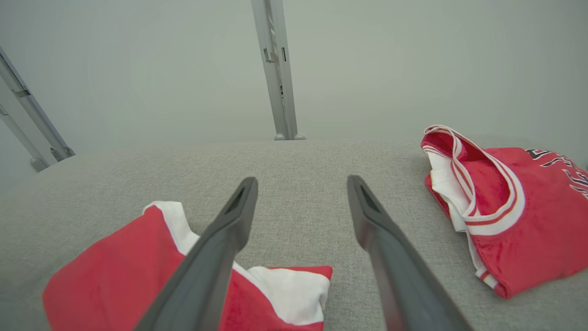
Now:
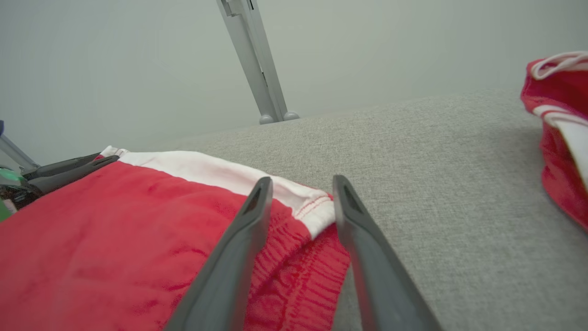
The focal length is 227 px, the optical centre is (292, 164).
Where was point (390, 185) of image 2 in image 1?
[359, 175]
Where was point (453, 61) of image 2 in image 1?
[419, 114]
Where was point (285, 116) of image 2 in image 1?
[295, 137]
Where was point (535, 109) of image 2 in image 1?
[423, 147]
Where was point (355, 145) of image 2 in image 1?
[345, 157]
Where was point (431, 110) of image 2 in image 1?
[388, 144]
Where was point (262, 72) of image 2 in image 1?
[283, 103]
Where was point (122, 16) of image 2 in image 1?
[187, 48]
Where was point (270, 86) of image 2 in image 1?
[288, 114]
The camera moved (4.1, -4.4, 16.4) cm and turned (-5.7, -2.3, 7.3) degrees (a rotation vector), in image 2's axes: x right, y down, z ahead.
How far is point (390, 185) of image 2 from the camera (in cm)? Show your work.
Match in image 1: (359, 175)
Lens distortion: small
Corrected for the turn = (359, 175) rotated by (5.7, 2.3, -7.3) degrees = (369, 143)
Parallax in y = 143 − 185 = -42 px
Pixels from centre = 143 − 164 = -21 px
Depth = (focal length × move down − pixels from centre × move ahead) / parallax = (227 × (-4.4) − (-21) × 16.4) / (-42) = (-998.8 − (-344.4)) / (-42) = -654.4 / (-42) = 15.6 cm
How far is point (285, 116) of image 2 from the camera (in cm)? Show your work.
Match in image 1: (295, 137)
Lens distortion: small
Corrected for the turn = (295, 137) rotated by (5.7, 2.3, -7.3) degrees = (299, 113)
Parallax in x = 299 − 285 = 14 px
Pixels from centre = 299 − 292 = 7 px
Depth = (focal length × move right − pixels from centre × move ahead) / parallax = (227 × 4.1 − 7 × 16.4) / 14 = (930.7 − 114.8) / 14 = 815.9 / 14 = 58.3 cm
